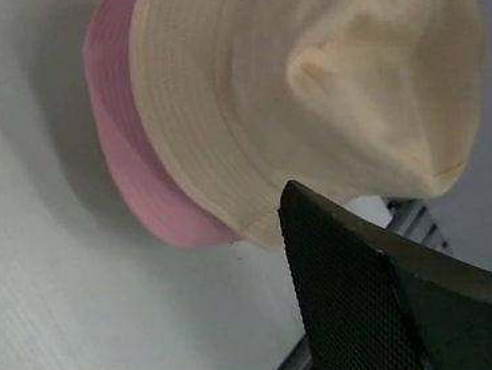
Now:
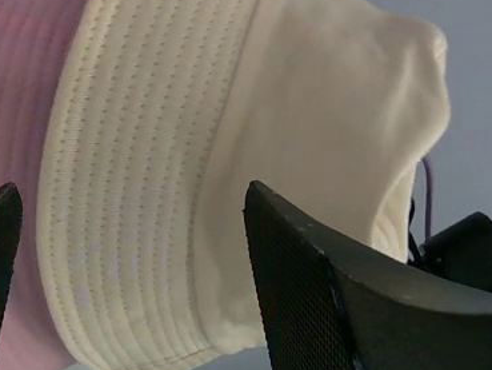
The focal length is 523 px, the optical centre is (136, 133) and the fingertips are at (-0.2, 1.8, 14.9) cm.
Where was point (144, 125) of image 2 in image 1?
[175, 59]
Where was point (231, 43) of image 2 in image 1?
[217, 1]
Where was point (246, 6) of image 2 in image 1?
out of view
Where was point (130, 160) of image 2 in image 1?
[173, 79]
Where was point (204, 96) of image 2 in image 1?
[204, 35]
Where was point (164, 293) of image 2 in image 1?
[228, 155]
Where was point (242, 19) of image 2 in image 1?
out of view
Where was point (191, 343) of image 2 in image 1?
[271, 193]
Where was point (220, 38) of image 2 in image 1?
[210, 0]
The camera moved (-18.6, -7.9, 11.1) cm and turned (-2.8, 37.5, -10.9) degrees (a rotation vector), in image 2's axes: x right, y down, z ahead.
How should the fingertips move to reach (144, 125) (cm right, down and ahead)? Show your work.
Same point in image 1: (175, 59)
Lens distortion: small
With the camera's turn undone = (175, 59) rotated by (2.8, -37.5, 10.9) degrees = (-185, -11)
Shift in x = -185 − 144 = -329 px
Pixels from centre = -185 − 136 = -321 px
Depth = (focal length × move right − pixels from centre × move ahead) ÷ shift = (523 × (-18.6) − (-321) × 11.1) ÷ (-329) = (-9727.8 − (-3563.1)) ÷ (-329) = -6164.7 ÷ (-329) = 18.7 cm
Right of the camera = (x − centre x) × depth ÷ focal length = (144 − 136) × 18.7 ÷ 523 = 0.3 cm
Down from the camera = (y − centre y) × depth ÷ focal length = (125 − 133) × 18.7 ÷ 523 = -0.3 cm
Offset = (right, down, depth) − fingertips = (0.3, -0.3, 18.7) − (-0.2, 1.8, 14.9) = (0.5, -2.1, 3.8) cm
If I closed now, would that point be between the fingertips? no
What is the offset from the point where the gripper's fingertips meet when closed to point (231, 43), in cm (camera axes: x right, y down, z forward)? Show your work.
Same point in image 1: (217, 1)
Lens distortion: small
With the camera's turn undone = (217, 1) rotated by (2.8, -37.5, 10.9) degrees = (-117, -59)
Shift in x = -117 − 231 = -348 px
Pixels from centre = -117 − 136 = -253 px
Depth = (focal length × move right − pixels from centre × move ahead) ÷ shift = (523 × (-18.6) − (-253) × 11.1) ÷ (-348) = (-9727.8 − (-2808.3)) ÷ (-348) = -6919.5 ÷ (-348) = 19.9 cm
Right of the camera = (x − centre x) × depth ÷ focal length = (231 − 136) × 19.9 ÷ 523 = 3.6 cm
Down from the camera = (y − centre y) × depth ÷ focal length = (43 − 133) × 19.9 ÷ 523 = -3.4 cm
Offset = (right, down, depth) − fingertips = (3.6, -3.4, 19.9) − (-0.2, 1.8, 14.9) = (3.8, -5.2, 5.0) cm
If I closed now, would that point be between the fingertips? no
